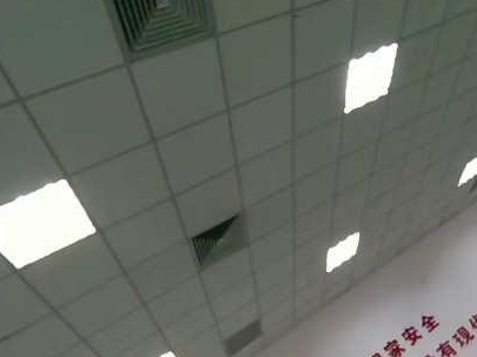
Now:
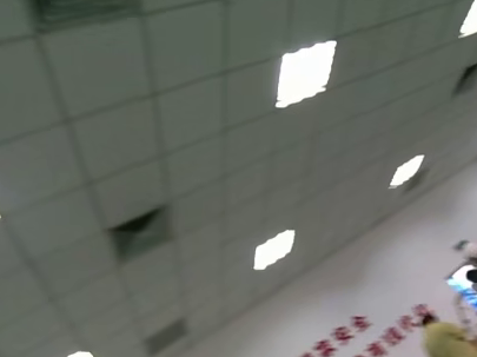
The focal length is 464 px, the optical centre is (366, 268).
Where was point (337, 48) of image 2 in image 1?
[399, 51]
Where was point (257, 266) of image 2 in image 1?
[327, 269]
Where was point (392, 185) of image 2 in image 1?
[458, 184]
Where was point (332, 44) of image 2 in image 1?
[394, 46]
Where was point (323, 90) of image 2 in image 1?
[386, 92]
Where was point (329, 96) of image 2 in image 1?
[392, 98]
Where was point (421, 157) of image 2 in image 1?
out of view
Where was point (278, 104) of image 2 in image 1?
[345, 109]
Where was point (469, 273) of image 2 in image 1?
out of view
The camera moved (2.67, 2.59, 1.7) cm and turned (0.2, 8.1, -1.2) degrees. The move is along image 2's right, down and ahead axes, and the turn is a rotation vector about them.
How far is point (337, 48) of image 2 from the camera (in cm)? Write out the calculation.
In image 1: (399, 51)
Lens distortion: small
With the camera's turn undone = (399, 51) rotated by (-0.2, -8.1, 1.2) degrees = (338, 53)
Parallax in y = 53 - 48 = 5 px, too small to triangulate
Estimated depth ~ 415.6 cm
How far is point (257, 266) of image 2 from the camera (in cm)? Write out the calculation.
In image 1: (327, 269)
Lens distortion: small
With the camera's turn undone = (327, 269) rotated by (-0.2, -8.1, 1.2) degrees = (260, 269)
Parallax in x = 260 - 257 = 3 px, too small to triangulate
Estimated depth ~ 613.4 cm
